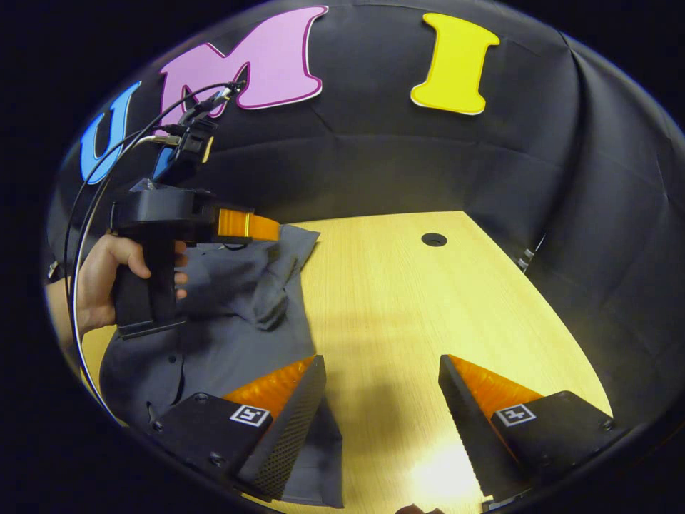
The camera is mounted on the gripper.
Can you tell if the shirt near (224,343) is closer to the camera than the sleeve near (274,285)? Yes.
What's the range from the camera to the spot at (412,192)? In cm, please. No need to be exact. 50
At what distance from the camera does the table near (409,314) appear? In cm, please. No need to be exact. 29
Tell me the distance from the viewpoint to the spot at (384,231). In cm, please. No need to be exact. 50
Let me know the depth of the spot at (539,160). In cm, please. No need to be exact. 36
